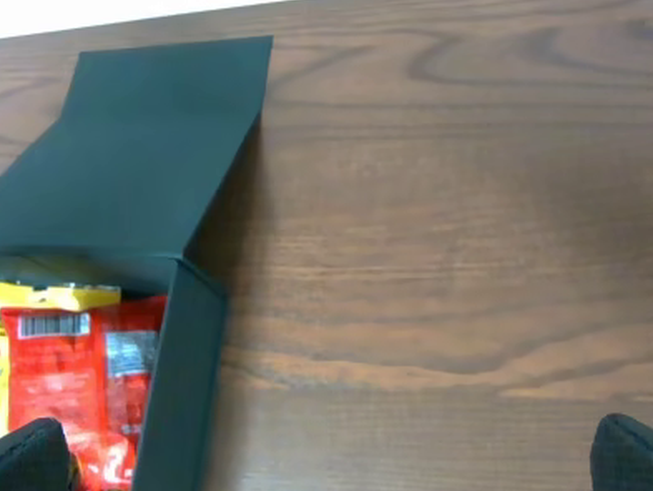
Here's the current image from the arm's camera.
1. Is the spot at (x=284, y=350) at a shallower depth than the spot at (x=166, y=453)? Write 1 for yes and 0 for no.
0
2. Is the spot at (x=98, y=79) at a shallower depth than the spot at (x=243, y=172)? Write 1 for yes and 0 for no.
0
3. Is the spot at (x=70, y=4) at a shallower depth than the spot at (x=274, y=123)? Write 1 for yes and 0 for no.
0
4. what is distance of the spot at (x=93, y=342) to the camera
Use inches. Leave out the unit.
14.5
